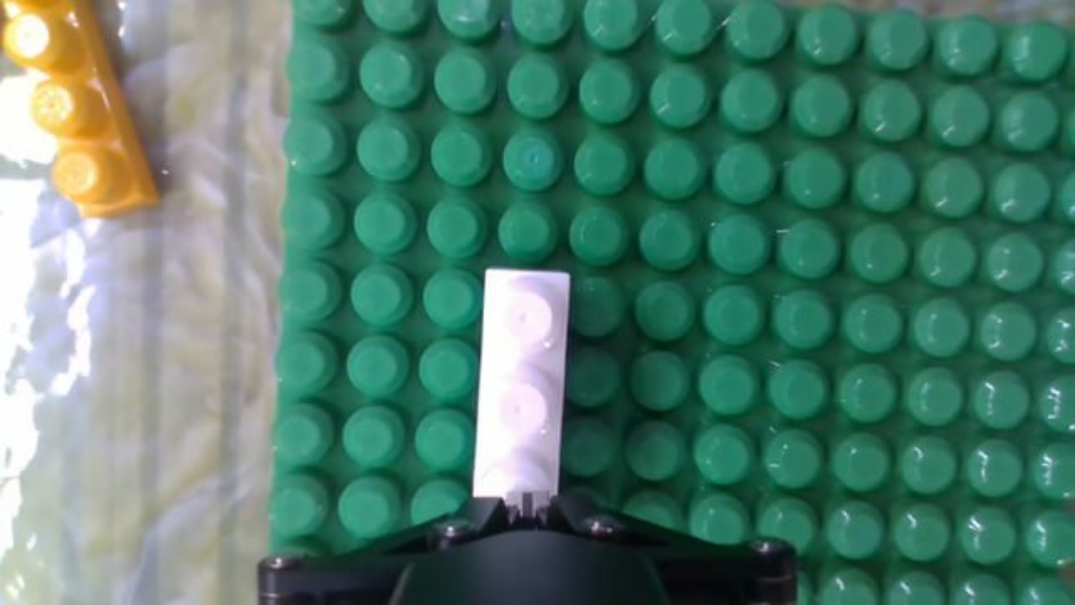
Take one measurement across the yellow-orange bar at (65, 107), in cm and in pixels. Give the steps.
Real size ≈ 4.2 cm
Edges: (33, 119), (120, 87)
Apparent size = √((120 − 33)² + (119 − 87)²) = 93 px
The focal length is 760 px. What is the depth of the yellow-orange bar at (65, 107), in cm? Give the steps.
Depth = focal length × real size ÷ apparent size = 760 × 4.2 ÷ 93 = 34.3 cm
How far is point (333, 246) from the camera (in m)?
0.336
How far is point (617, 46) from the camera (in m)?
0.331
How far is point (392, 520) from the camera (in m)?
0.336
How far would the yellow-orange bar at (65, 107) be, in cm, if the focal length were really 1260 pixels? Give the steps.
Depth = focal length × real size ÷ apparent size = 1260 × 4.2 ÷ 93 = 56.9 cm
